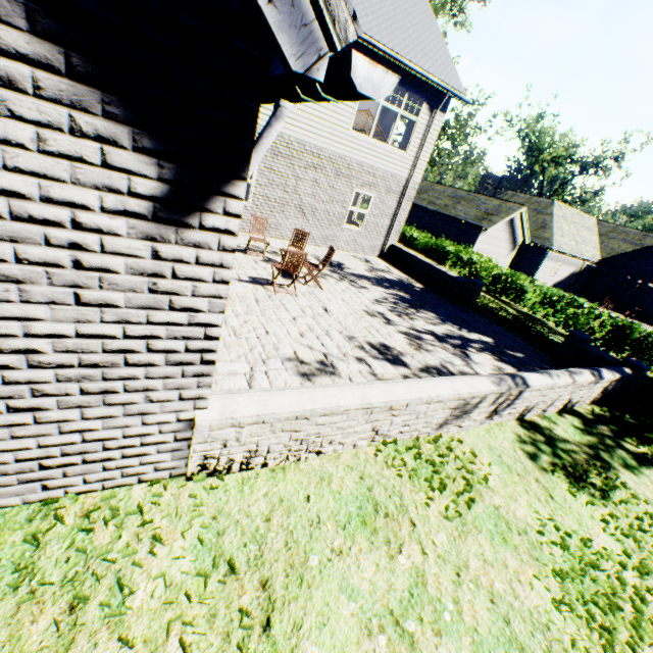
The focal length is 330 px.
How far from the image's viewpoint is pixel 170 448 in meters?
2.86

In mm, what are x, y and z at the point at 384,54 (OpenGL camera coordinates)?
(1917, 9044, -10859)

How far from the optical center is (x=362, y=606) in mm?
2592

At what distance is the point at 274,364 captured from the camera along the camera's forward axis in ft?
16.9

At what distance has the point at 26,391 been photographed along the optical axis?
2.10m

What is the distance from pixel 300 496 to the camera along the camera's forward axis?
3.30 meters

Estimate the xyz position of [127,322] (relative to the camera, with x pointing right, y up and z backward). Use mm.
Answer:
(-1320, 24, -2160)

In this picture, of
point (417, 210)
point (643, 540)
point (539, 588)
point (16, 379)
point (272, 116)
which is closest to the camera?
point (16, 379)

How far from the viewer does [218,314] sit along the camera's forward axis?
242 cm

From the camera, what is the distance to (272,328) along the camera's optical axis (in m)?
6.21

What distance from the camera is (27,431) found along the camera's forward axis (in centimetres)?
224

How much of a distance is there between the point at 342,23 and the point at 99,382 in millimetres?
2530

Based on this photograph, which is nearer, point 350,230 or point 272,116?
point 272,116

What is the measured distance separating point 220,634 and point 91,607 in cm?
86

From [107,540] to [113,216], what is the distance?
238cm

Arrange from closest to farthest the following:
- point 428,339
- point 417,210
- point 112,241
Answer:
1. point 112,241
2. point 428,339
3. point 417,210

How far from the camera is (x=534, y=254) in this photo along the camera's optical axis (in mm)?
30906

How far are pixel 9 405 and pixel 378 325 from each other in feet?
21.7

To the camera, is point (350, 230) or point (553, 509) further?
point (350, 230)

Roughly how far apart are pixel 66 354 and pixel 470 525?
13.3 feet

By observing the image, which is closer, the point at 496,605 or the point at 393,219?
the point at 496,605

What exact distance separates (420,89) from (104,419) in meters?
14.7

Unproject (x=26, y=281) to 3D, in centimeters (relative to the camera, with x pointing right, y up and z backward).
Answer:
(-167, 25, -181)
